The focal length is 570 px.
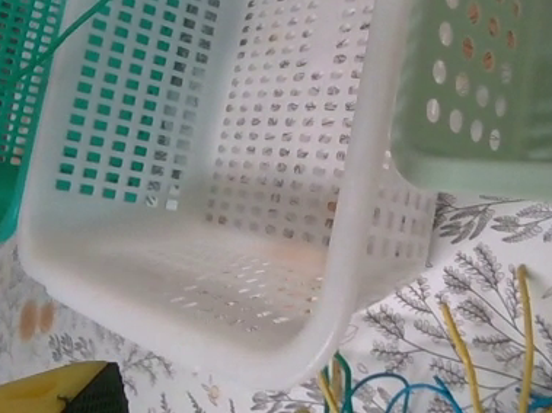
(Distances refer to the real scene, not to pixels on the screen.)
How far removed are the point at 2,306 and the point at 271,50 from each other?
0.441m

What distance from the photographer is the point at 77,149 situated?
0.366m

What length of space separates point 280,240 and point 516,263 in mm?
143

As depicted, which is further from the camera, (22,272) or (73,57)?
(22,272)

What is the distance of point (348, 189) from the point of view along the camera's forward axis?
0.175 meters

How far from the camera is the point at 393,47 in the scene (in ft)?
0.563

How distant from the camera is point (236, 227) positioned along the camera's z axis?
0.370 m

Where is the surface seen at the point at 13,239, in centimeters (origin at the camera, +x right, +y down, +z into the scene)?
(-28.0, 3.4, 64.7)

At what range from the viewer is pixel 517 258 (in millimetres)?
238

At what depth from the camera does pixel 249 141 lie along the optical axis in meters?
0.373

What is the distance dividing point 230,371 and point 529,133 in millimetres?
158

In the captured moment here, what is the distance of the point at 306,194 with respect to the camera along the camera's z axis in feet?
1.079

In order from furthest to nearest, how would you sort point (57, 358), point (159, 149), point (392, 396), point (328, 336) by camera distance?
point (57, 358) > point (159, 149) > point (392, 396) > point (328, 336)

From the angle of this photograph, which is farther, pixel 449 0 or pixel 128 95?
pixel 128 95

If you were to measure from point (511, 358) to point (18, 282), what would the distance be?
52.8cm

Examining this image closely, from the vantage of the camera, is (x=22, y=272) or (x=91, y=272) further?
(x=22, y=272)

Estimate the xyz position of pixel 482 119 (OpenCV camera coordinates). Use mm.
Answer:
(81, -34, 215)

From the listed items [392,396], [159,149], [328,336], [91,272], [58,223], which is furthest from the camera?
[159,149]

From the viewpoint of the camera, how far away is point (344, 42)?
0.328 m

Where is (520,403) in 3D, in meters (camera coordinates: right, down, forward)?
(0.099, 0.080, 0.226)

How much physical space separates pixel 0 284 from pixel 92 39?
0.388m

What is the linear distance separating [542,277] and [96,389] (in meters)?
0.197

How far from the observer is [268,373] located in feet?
0.623
